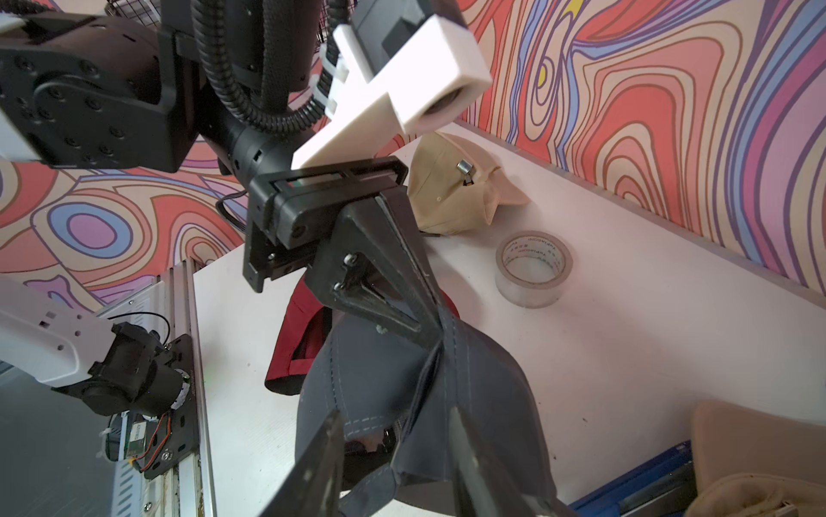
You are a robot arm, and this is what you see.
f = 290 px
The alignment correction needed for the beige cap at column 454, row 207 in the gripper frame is 8.1 cm to the right and 4.5 cm down.
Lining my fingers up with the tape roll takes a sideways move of 21.0 cm to the right.
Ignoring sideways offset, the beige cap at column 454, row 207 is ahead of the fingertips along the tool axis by 36.6 cm.
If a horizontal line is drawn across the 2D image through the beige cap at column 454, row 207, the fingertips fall below it.
